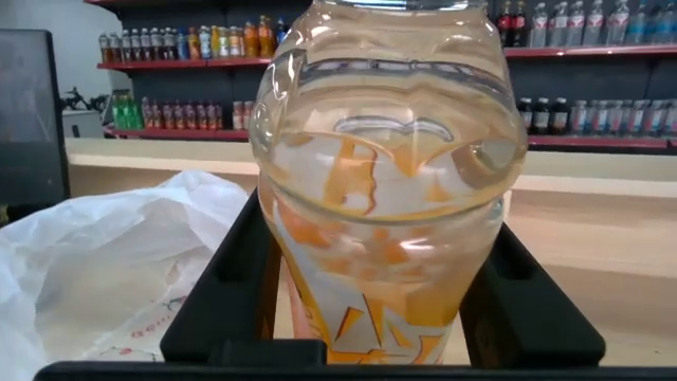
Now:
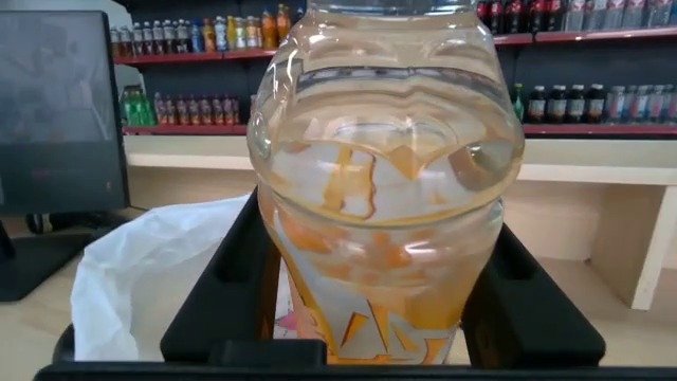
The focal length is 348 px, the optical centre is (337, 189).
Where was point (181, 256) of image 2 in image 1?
[94, 242]
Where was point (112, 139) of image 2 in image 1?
[53, 141]
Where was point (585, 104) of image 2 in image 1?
[550, 116]
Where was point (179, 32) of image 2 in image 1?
[166, 39]
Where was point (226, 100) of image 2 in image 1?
[210, 105]
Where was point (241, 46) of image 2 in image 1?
[224, 54]
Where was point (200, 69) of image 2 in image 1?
[185, 75]
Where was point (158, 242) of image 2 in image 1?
[70, 229]
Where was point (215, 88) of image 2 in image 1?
[199, 94]
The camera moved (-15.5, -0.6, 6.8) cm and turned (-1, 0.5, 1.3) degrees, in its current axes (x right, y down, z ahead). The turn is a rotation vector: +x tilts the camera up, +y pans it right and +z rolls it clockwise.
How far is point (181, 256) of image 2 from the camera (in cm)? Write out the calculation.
Same point in image 1: (94, 242)
Lens distortion: small
With the camera's turn undone = (94, 242) rotated by (1, -0.5, -1.3) degrees = (91, 242)
Disparity in x = 91 - 181 = -90 px
Pixels from centre = 91 - 337 = -246 px
Depth = (focal length · move right - pixels from centre · move ahead) / disparity = (348 · (-15.5) - (-246) · 6.8) / (-90) = (-5394 - (-1672.8)) / (-90) = -3721.2 / (-90) = 41.3 cm
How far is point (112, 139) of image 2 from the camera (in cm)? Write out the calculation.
Same point in image 1: (53, 141)
Lens distortion: small
With the camera's turn undone = (53, 141) rotated by (1, -0.5, -1.3) degrees = (46, 141)
Disparity in x = 46 - 112 = -66 px
Pixels from centre = 46 - 337 = -291 px
Depth = (focal length · move right - pixels from centre · move ahead) / disparity = (348 · (-15.5) - (-291) · 6.8) / (-66) = (-5394 - (-1978.8)) / (-66) = -3415.2 / (-66) = 51.7 cm
